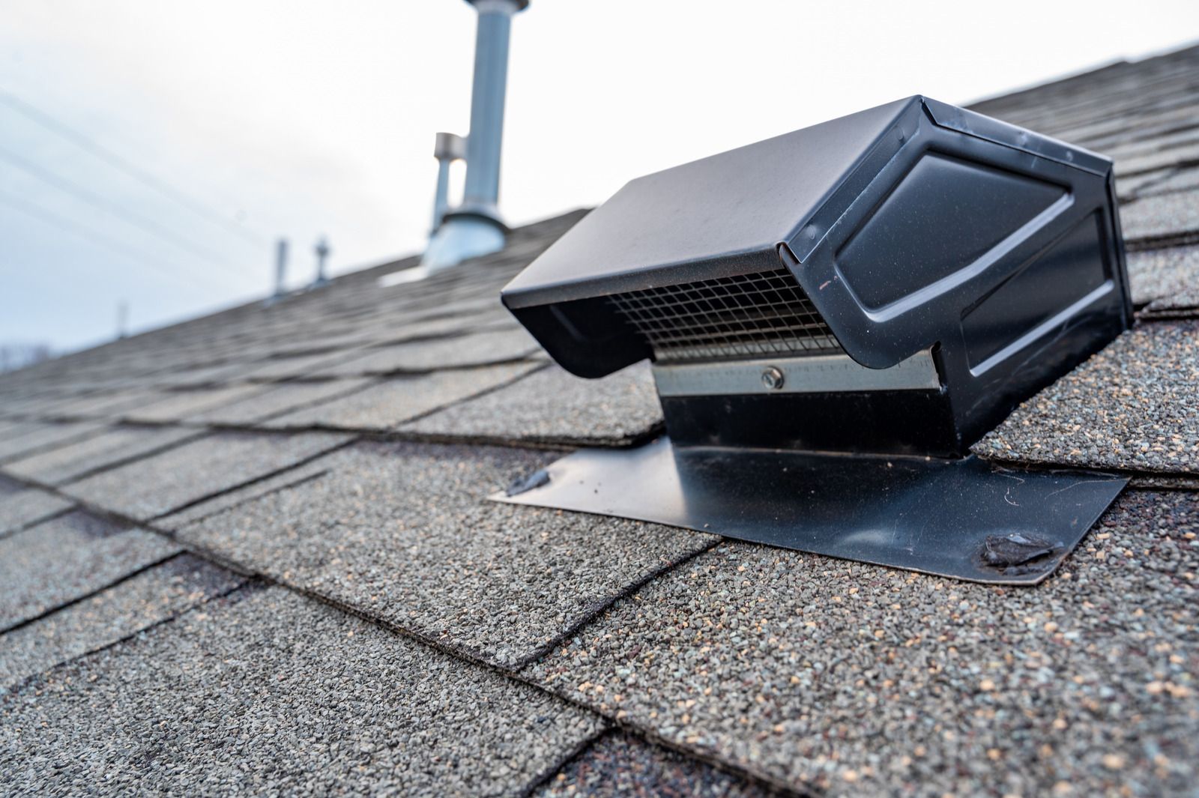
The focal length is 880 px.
Input: How far does the camera sit from the metal pipe at (445, 158) (cm)? Tell me briefly.
Output: It's roughly 278.2 cm from the lens.
Input: Measure how far the vent mesh screen at (728, 319) and the metal pipe at (445, 158) are from each other. Measure in cm. Tell me briefly.
Output: Straight line: 245.5 cm.
Input: ok so the vent hood lip at (644, 277) and the surface at (1173, 625), which one is further away from the camera in this shot
Tell me briefly.
Output: Probably the vent hood lip at (644, 277).
Input: Calculate the distance from the surface at (949, 200) to the vent side panel at (938, 225). Measure in cm. Tell me briefly.
Output: Roughly 1.7 cm.
Input: Give me the depth of the vent mesh screen. Measure in cm. Tell me briefly.
Output: Estimated at 50.3 cm.
Input: What's the depth to the surface at (982, 289) (cm)? Tell me briefly.
Output: Maybe 47.0 cm.
Input: Could you work out the distance between the vent hood lip at (644, 277) and the surface at (949, 159) (cm)? Tell me briefly.
Output: They're about 16.8 cm apart.
